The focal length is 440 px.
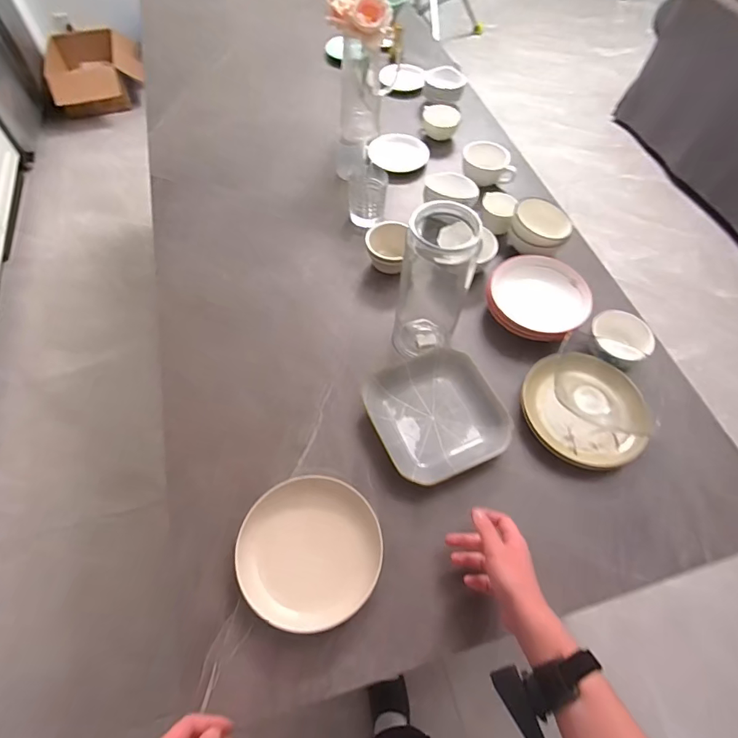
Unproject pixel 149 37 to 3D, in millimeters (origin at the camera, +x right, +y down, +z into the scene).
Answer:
(-652, -985, 1320)

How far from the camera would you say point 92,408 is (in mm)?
1580

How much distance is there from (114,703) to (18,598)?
17.37 inches

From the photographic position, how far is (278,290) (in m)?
0.86

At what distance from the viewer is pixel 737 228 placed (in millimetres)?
2105

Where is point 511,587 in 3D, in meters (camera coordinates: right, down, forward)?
(0.158, 0.242, 0.492)

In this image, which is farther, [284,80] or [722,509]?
[284,80]

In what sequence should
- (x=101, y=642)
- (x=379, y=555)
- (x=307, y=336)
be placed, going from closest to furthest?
1. (x=379, y=555)
2. (x=307, y=336)
3. (x=101, y=642)

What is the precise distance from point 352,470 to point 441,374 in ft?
0.72

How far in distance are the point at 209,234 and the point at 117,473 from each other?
106.2 cm

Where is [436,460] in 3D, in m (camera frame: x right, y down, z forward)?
(0.104, 0.141, 0.686)

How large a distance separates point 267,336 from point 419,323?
0.926 feet

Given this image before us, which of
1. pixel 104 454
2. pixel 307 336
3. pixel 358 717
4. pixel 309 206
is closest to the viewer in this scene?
pixel 307 336

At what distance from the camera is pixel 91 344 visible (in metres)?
2.02

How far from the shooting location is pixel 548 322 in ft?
2.55

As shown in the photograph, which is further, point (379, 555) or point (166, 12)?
point (166, 12)

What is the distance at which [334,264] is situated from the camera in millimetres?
895

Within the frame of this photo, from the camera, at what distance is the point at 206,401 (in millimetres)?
735

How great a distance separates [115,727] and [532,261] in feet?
5.55

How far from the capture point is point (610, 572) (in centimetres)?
61.4

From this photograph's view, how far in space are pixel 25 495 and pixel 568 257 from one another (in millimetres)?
1762

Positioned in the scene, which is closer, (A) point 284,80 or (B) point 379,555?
(B) point 379,555

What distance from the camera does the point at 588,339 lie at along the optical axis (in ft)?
2.54
